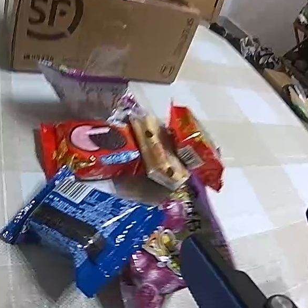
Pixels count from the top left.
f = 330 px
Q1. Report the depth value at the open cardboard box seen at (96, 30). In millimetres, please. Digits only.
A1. 345

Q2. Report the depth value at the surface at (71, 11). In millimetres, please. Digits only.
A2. 317

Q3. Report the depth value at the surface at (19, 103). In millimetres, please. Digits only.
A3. 313

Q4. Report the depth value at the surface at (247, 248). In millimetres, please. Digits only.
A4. 295

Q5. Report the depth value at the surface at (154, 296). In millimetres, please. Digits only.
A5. 195

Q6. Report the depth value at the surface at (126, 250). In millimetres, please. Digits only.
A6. 187

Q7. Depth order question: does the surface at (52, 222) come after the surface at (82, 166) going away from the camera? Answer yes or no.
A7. no

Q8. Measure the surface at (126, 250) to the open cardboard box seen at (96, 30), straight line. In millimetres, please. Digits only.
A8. 255

